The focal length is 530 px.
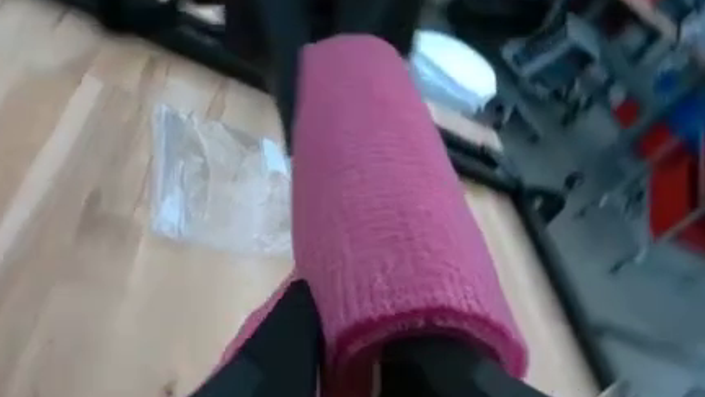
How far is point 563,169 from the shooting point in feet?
11.342

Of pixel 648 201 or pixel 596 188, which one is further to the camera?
pixel 596 188

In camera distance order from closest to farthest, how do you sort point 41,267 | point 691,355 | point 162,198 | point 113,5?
point 113,5 < point 41,267 < point 162,198 < point 691,355

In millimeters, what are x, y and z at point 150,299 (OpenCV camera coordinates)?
(-132, 66, 331)

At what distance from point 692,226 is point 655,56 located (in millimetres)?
1183

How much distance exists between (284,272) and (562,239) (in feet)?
8.397

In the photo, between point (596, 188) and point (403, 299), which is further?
point (596, 188)

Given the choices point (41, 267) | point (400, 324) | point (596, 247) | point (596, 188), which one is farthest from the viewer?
point (596, 188)

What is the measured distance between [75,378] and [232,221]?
178 millimetres

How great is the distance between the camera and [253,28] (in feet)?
0.541

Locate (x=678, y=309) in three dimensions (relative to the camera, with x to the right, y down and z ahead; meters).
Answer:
(1.641, 0.568, 2.849)

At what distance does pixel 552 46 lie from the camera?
3.319 m

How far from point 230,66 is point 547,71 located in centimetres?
325.4

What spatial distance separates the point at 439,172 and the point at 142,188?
1.099 ft

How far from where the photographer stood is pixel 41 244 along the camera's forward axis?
315 millimetres

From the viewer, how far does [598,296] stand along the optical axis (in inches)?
98.54

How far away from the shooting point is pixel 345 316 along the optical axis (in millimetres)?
85

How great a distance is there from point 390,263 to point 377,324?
1.2 centimetres

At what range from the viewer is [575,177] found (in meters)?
3.355

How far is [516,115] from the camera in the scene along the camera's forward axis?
3.647 m

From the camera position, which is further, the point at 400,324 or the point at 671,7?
the point at 671,7

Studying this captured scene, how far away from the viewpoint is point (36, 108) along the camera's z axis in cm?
39.2

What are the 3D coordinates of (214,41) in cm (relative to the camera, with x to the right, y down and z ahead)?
(-15.2, -17.1, 56.7)
